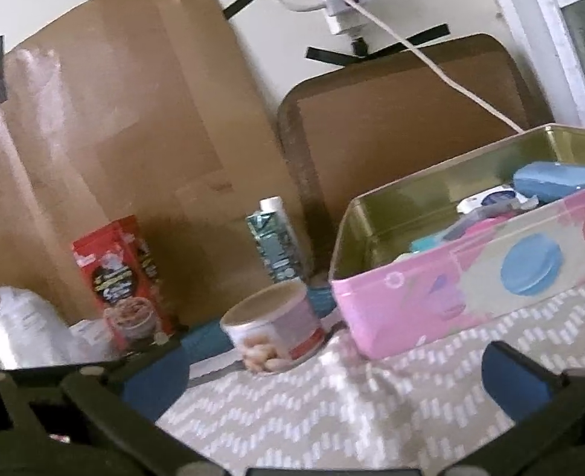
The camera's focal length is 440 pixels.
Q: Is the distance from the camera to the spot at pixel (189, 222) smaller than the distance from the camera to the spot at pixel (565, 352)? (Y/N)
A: N
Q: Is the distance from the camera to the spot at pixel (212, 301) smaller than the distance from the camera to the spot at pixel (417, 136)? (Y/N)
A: N
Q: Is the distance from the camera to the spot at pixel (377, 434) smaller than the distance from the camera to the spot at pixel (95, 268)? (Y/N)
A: Y
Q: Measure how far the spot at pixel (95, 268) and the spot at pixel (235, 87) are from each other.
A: approx. 0.320 meters
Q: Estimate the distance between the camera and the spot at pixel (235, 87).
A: approx. 0.622 meters
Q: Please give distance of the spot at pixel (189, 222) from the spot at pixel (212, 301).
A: approx. 0.127 meters
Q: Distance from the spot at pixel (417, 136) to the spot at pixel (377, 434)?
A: approx. 0.448 meters
